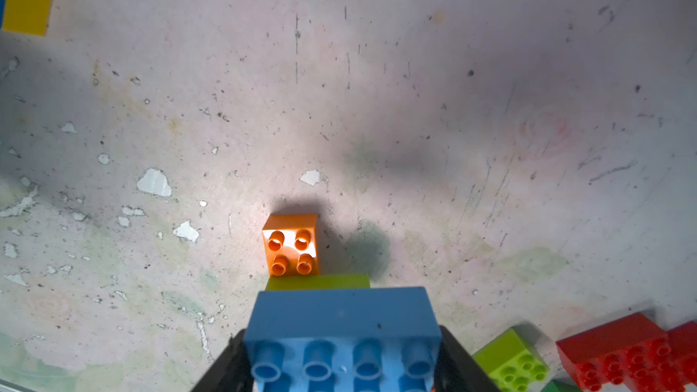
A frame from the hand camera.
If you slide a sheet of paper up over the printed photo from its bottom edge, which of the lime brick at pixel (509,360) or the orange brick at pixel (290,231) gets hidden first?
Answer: the lime brick
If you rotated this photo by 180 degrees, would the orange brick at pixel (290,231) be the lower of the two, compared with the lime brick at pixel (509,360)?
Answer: yes
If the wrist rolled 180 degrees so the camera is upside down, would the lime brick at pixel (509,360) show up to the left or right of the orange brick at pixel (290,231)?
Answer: left
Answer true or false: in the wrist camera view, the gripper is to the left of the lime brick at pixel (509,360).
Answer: true
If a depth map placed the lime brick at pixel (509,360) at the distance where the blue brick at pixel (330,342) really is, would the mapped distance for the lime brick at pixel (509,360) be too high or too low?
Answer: too low
